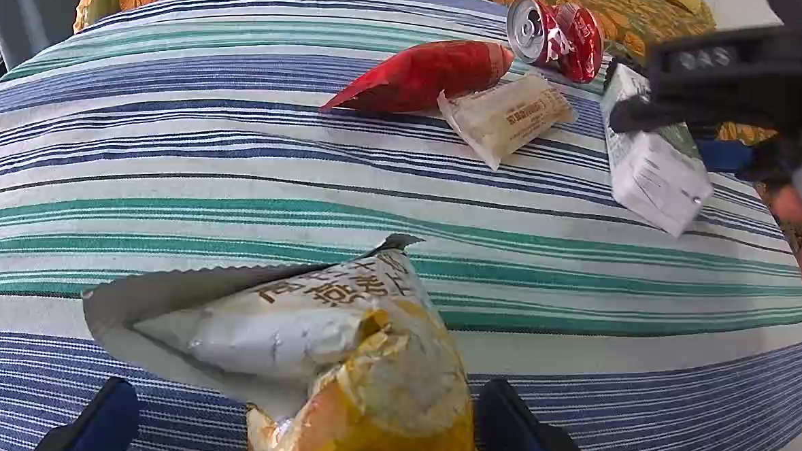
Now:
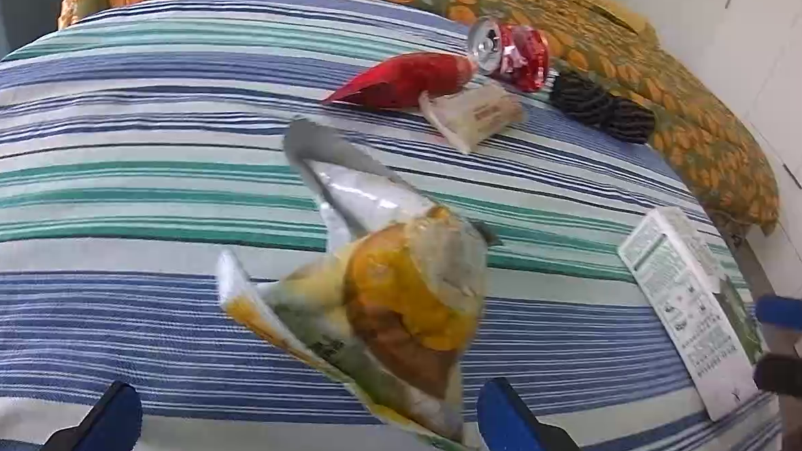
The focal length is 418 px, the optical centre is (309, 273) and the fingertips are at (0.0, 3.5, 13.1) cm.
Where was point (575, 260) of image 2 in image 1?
[625, 311]
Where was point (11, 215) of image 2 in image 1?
out of view
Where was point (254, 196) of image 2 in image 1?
[216, 242]
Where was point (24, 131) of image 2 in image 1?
[1, 165]
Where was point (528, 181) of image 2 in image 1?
[575, 200]
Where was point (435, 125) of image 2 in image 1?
[457, 132]
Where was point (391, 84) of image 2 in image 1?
[398, 85]
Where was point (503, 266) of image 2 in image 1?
[529, 329]
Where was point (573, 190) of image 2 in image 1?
[630, 209]
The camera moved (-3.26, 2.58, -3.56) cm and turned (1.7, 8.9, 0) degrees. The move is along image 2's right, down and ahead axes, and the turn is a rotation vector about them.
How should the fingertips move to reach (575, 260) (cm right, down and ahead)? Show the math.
Match in image 1: (625, 311)
Lens distortion: too large to triangulate
Depth by eye ≈ 18.6 cm
Right of the camera ≈ 13.9 cm
Down from the camera ≈ -0.7 cm
From the fingertips = (right, down, depth) - fingertips = (13.9, -0.7, 18.6) - (0.0, 3.5, 13.1) = (13.9, -4.2, 5.5) cm
Would closing now pinch that exact spot? no
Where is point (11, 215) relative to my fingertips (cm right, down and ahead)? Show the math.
Match in image 1: out of view, so can't triangulate
Depth by eye ≈ 14.9 cm
Right of the camera ≈ -13.2 cm
Down from the camera ≈ -2.6 cm
From the fingertips = (right, down, depth) - fingertips = (-13.2, -2.6, 14.9) - (0.0, 3.5, 13.1) = (-13.2, -6.1, 1.8) cm
Would closing now pinch that exact spot? no
